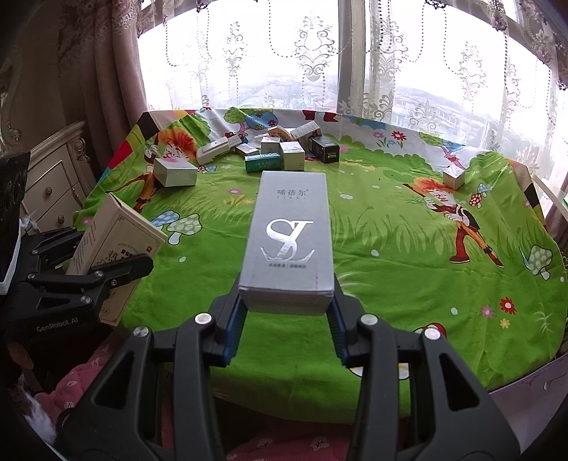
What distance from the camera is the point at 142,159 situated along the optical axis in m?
0.39

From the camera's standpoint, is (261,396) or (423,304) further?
(423,304)

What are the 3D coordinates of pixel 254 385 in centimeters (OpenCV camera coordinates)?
(-2.7, 13.3, 13.7)

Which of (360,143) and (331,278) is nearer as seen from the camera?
(331,278)

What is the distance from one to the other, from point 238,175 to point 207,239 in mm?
179

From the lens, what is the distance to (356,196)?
347mm

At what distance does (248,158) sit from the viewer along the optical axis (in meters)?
0.41

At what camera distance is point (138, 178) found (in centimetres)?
35.8

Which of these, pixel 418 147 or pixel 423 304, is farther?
pixel 418 147

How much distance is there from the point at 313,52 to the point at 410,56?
0.935 ft

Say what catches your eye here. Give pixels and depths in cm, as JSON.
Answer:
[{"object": "grey box", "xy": [289, 245], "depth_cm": 10.3}, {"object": "tablecloth", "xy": [391, 248], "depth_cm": 25.1}]

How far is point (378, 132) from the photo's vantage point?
1.779 feet

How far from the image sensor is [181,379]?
0.151 feet

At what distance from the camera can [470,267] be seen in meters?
0.21

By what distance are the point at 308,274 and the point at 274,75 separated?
65.7 centimetres

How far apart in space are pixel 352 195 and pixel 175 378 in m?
0.35

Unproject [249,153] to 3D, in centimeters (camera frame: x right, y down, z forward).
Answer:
(-8.4, -14.9, 46.7)

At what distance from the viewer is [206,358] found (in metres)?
0.07
